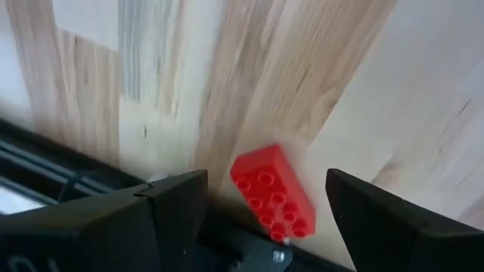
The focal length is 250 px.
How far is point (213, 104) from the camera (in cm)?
15.2
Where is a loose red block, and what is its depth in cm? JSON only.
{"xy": [273, 193], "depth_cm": 14.6}
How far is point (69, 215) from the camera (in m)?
0.046
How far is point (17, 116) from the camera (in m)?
0.208
